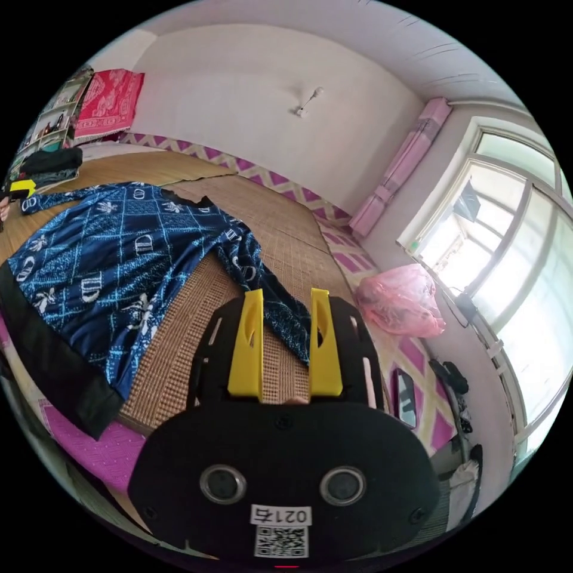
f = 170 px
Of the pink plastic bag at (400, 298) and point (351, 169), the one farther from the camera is point (351, 169).
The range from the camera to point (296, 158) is 1.6 metres.
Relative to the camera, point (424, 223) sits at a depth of 1.2 metres.
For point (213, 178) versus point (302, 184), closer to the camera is point (213, 178).
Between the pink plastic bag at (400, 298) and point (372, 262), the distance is 1.0 metres.
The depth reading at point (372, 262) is 1.5 metres.
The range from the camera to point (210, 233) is 0.5 metres.
